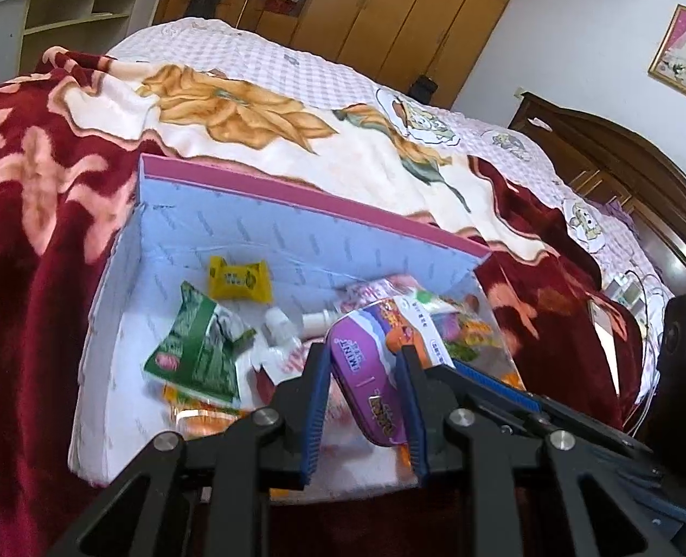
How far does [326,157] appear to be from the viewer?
18.79 inches

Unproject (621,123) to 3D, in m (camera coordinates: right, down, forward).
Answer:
(1.561, -0.872, 1.225)

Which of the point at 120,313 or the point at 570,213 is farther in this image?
the point at 570,213

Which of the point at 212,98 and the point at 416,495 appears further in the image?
the point at 212,98

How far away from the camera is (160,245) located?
0.21 m

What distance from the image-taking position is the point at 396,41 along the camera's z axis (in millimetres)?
2277

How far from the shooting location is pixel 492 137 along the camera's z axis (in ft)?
4.41

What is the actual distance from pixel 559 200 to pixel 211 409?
4.120 ft

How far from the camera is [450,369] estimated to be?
0.12m

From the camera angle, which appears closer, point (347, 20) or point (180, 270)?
point (180, 270)

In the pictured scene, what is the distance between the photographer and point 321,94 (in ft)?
2.43

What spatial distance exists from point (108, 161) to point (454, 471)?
14.35 inches

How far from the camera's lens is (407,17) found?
2.12 m

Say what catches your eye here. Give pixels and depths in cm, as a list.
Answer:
- pink box (289, 194): 20.0 cm

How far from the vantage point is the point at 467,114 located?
2533 millimetres

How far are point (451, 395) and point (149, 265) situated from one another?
8.62 inches

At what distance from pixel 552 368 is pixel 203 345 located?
12.54 inches

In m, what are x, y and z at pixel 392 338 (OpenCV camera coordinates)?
(0.020, 0.024, 0.130)
